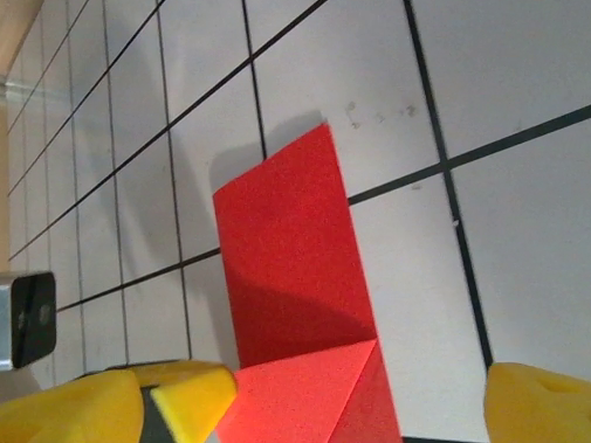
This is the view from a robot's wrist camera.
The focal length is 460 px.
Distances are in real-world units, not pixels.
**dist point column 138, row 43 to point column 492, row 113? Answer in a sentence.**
My estimate is 0.311 m.

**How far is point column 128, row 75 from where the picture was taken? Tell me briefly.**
Maybe 0.389 m.

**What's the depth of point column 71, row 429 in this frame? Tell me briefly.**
Looks like 0.069 m.

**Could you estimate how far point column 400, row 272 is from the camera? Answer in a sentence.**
The depth is 0.184 m.

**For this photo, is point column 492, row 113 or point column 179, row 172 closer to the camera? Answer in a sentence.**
That would be point column 492, row 113.

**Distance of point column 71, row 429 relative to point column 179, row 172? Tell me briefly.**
roughly 0.261 m

